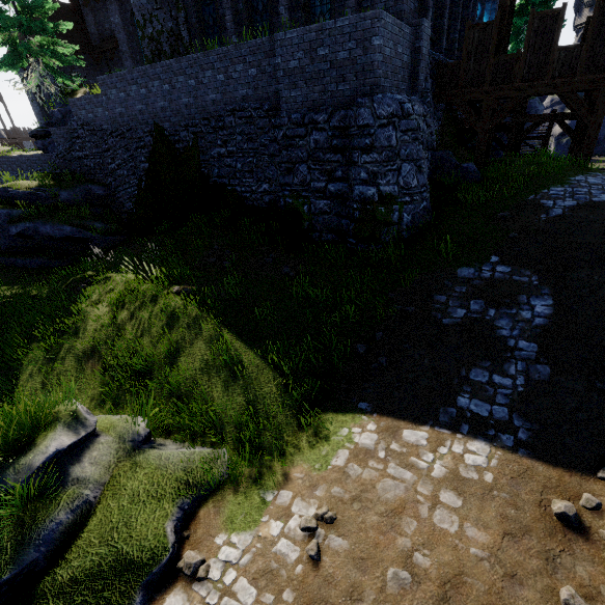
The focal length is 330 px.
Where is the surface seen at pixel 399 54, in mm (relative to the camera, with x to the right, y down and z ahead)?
(3057, -7775, 10579)

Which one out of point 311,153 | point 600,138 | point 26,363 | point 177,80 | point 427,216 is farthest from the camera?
point 600,138

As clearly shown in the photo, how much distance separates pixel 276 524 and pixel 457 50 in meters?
25.6

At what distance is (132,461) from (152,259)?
841 cm

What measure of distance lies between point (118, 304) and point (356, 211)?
8.00 meters

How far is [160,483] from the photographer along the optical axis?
214 inches

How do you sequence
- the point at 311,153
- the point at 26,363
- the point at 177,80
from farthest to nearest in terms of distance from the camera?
the point at 177,80 > the point at 311,153 > the point at 26,363

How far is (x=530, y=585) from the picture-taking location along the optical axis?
372 cm

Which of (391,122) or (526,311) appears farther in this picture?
(391,122)

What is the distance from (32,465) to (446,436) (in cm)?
646

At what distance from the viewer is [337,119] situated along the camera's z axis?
34.5 ft

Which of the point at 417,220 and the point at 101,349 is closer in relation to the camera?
the point at 101,349

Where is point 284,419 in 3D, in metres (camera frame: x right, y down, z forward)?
(-0.35, 2.41, 6.74)

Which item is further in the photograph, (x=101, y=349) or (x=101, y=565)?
(x=101, y=349)

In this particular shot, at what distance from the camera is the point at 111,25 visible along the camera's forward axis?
78.0 feet

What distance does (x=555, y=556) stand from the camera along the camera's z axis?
154 inches

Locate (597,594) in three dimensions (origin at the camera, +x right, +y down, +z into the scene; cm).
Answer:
(342, 339, 362)

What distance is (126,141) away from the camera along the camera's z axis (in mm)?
16526

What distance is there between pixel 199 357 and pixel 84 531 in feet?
12.7

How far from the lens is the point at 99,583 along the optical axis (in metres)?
4.26

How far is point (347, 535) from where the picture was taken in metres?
4.52

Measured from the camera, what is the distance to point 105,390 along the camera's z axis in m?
8.07

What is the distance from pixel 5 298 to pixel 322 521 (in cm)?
1482
